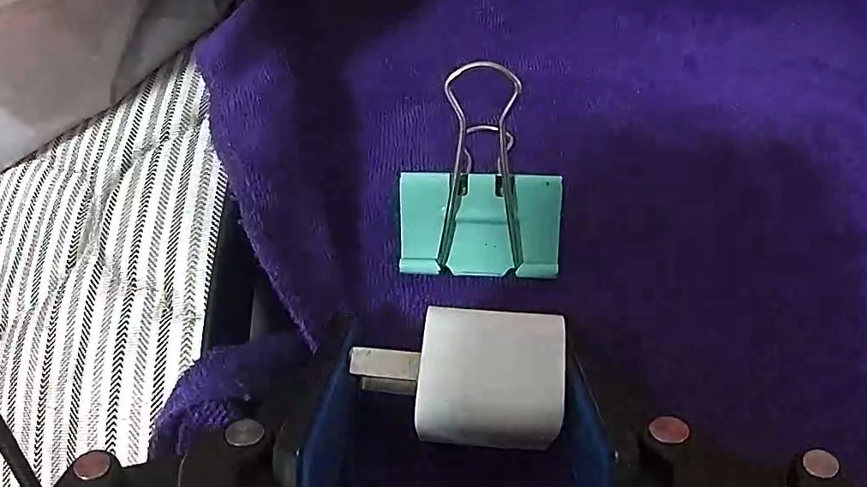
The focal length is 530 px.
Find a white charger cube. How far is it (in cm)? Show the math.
Location: (493, 371)
Endpoints: (418, 373), (565, 384)
Span in pixels = √((565 - 418)² + (384 - 373)²) = 147 px
Physical span ≈ 2.7 cm
Depth = focal length · physical span / span in pixels = 530 · 2.7 / 147 = 9.7 cm
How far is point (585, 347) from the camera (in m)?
0.100
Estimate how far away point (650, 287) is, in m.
0.131
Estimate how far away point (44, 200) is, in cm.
16.5
